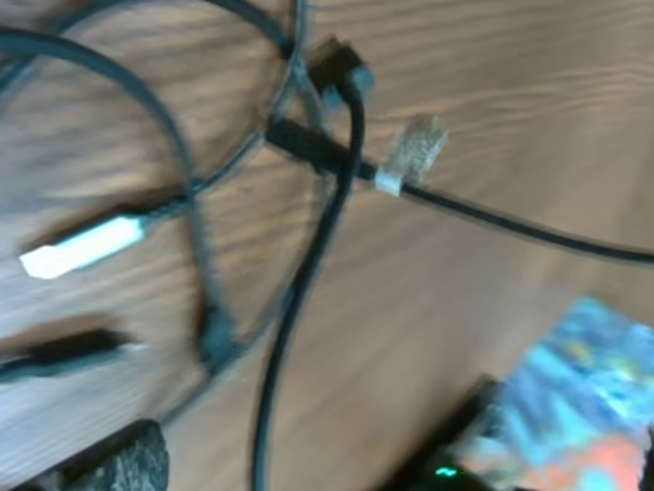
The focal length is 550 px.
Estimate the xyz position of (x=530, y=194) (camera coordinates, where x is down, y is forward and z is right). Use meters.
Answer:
(-0.044, 0.452, 0.174)

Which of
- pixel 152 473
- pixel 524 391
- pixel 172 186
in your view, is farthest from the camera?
pixel 524 391

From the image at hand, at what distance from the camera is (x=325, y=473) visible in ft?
1.284

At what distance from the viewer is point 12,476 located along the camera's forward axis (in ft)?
0.640

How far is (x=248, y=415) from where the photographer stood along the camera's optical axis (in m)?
0.284

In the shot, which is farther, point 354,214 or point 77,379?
point 354,214

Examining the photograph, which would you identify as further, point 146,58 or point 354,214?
point 354,214

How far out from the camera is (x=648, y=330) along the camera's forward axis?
85.0 cm

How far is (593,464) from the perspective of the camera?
3.316 feet

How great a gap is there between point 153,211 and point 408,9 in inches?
5.27

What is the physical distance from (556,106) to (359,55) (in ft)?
0.807

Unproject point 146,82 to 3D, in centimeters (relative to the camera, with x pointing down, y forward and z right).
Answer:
(-4.6, 16.5, -5.0)

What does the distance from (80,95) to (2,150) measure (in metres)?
0.023

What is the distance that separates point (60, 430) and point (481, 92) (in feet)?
0.845

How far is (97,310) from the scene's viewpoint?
18.9 cm

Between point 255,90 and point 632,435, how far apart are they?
1030 millimetres

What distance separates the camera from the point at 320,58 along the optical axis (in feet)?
0.684

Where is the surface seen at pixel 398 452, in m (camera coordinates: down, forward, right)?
(0.190, 0.497, 0.066)

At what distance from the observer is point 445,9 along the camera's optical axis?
9.82 inches

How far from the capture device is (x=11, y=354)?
17.4 cm

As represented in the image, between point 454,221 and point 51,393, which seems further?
point 454,221

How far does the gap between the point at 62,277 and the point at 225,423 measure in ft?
0.416

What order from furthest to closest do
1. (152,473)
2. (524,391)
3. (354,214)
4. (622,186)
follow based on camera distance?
(524,391) > (622,186) > (354,214) > (152,473)
